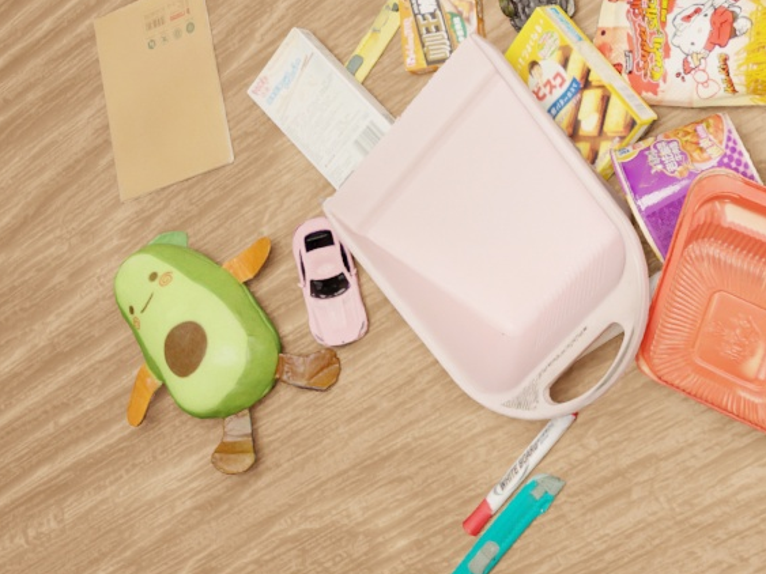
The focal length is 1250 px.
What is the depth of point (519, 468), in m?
1.062
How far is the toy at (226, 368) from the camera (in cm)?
118.8
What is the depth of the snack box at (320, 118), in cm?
118.2
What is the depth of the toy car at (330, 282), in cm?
115.6
